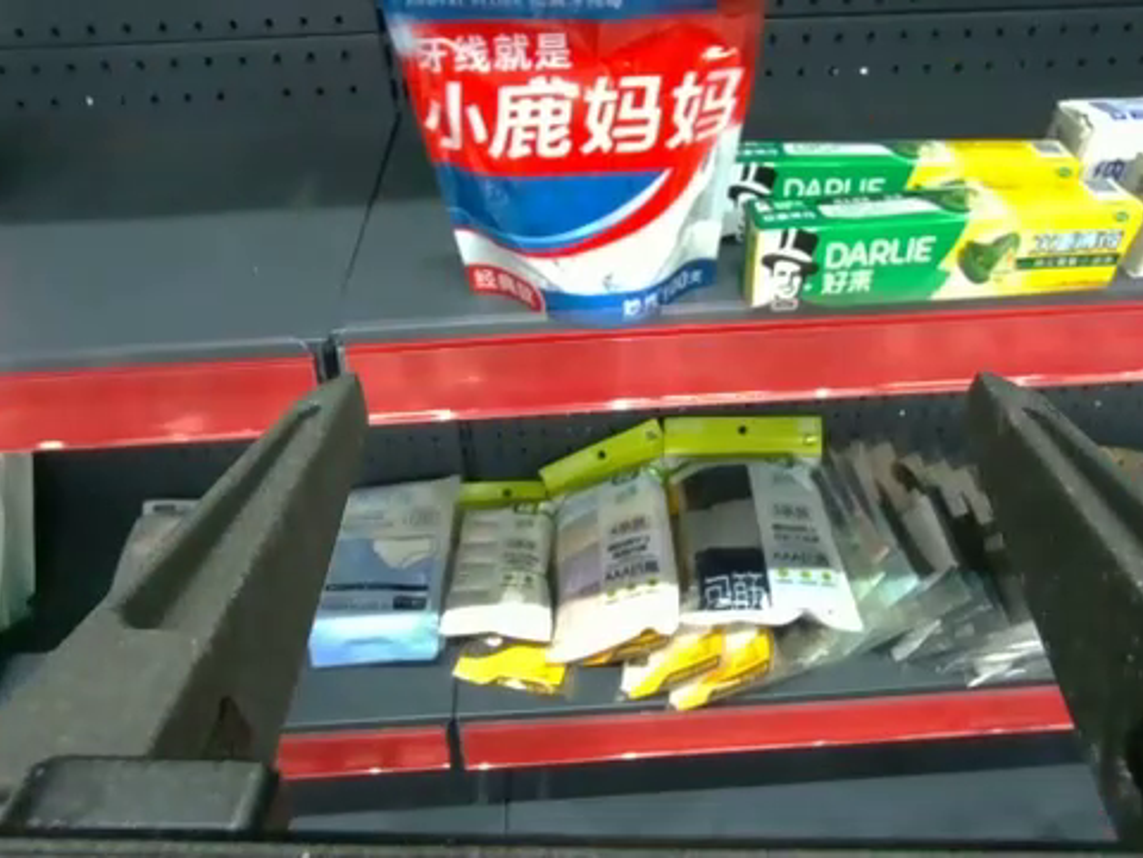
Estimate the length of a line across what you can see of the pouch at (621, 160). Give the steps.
Real size ≈ 13.2 cm
Opposite edges: (432, 160), (734, 160)
Size in pixels = 734 - 432 = 302 px
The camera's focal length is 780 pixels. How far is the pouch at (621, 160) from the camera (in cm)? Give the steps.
Depth = focal length · real size / size in pixels = 780 · 13.2 / 302 = 34.1 cm
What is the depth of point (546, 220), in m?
0.337
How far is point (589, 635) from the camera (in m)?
0.689
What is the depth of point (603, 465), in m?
0.799
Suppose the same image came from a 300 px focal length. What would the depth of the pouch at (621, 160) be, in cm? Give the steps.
Depth = focal length · real size / size in pixels = 300 · 13.2 / 302 = 13.1 cm
